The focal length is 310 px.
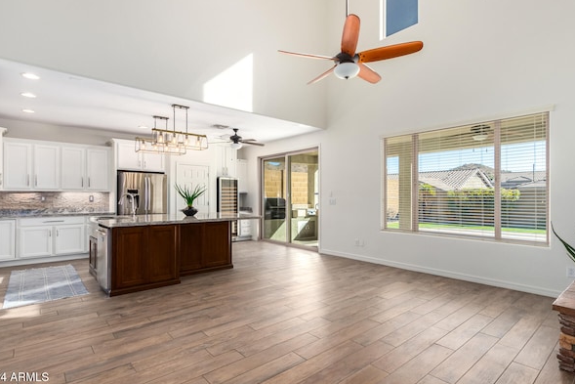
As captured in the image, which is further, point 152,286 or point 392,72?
point 392,72

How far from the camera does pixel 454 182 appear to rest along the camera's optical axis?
15.2ft

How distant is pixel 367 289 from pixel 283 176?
14.1 ft

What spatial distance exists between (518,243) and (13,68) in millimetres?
6302

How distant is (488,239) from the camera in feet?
14.0

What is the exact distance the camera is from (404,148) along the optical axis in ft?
17.1

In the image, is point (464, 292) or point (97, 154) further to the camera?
point (97, 154)

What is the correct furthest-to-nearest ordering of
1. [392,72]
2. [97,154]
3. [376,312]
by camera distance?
1. [97,154]
2. [392,72]
3. [376,312]

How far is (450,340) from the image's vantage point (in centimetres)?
261

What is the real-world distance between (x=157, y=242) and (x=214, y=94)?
7.45 feet

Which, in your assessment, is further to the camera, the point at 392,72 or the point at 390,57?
the point at 392,72

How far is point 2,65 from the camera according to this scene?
10.9ft

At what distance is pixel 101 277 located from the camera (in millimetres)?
4117

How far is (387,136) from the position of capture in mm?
5363

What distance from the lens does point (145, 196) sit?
6.57m

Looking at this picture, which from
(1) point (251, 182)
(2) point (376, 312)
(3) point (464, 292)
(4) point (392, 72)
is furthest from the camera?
(1) point (251, 182)

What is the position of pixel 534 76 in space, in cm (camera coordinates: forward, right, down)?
(379, 307, -143)

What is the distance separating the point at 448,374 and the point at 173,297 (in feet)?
9.80

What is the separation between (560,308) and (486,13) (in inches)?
154

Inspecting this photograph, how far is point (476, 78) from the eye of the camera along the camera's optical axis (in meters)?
4.28

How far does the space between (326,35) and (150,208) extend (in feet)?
17.1

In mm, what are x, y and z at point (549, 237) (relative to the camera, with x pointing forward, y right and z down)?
(3750, 3192, 557)

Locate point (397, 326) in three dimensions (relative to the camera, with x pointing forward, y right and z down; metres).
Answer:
(2.89, 1.03, 1.25)
